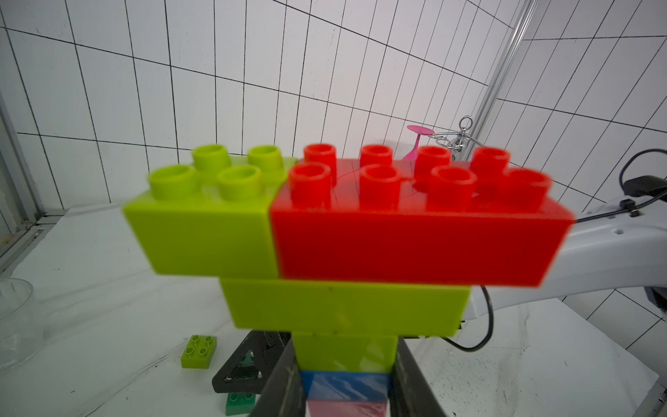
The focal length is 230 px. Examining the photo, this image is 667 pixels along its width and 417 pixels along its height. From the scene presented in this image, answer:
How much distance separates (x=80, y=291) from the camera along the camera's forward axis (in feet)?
1.089

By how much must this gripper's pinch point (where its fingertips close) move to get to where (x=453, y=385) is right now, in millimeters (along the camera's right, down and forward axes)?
(166, 206, 269)

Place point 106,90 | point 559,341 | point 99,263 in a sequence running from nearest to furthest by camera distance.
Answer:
1. point 99,263
2. point 106,90
3. point 559,341

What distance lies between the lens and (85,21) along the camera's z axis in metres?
0.400

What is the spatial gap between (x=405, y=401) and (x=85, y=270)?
1.668ft

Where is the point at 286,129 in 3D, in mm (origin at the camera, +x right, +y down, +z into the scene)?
(-154, -198, 616)

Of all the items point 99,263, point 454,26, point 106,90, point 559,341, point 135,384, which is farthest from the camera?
point 454,26

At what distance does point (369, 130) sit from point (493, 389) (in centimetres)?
62.4

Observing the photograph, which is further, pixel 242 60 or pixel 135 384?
pixel 242 60

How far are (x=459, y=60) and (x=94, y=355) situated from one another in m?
1.005

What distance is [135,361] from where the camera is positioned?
11.16 inches

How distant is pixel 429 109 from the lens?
775 millimetres

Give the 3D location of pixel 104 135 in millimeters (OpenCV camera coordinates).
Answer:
(-497, -142, 481)

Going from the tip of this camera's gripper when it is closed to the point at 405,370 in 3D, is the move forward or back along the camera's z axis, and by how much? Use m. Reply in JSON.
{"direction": "back", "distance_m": 0.018}

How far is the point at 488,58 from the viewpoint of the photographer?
2.565 ft

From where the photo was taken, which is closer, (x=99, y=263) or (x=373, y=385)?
(x=373, y=385)

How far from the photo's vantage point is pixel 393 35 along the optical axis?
620 mm

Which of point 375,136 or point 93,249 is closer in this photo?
point 93,249

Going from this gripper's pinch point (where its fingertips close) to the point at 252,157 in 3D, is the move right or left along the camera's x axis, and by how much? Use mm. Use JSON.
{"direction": "left", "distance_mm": 24}

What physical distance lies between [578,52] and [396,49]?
0.506 metres

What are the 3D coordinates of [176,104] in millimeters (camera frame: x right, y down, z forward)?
(-361, -210, 501)

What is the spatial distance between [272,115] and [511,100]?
2.581 ft

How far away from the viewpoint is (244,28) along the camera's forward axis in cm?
48.9

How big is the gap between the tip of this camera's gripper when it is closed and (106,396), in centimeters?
33.4

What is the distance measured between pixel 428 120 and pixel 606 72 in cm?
43.8

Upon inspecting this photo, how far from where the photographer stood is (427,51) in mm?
680

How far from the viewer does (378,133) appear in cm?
73.6
